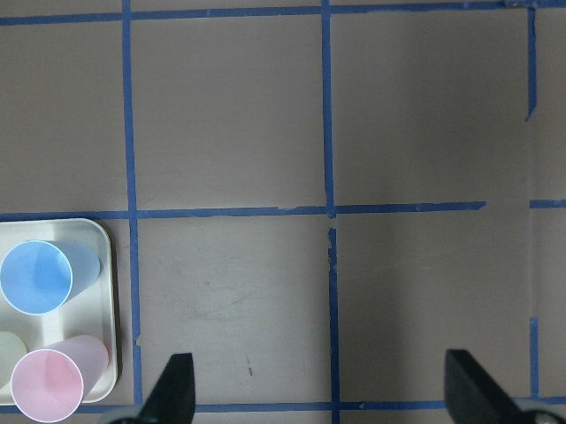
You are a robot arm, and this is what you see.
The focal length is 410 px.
what depth is the spot at (450, 181) at
I need it in m.
0.490 m
what depth is the spot at (2, 80) at
I need it in m.
0.495 m
what depth is the spot at (317, 232) at
I need it in m.
0.494 m
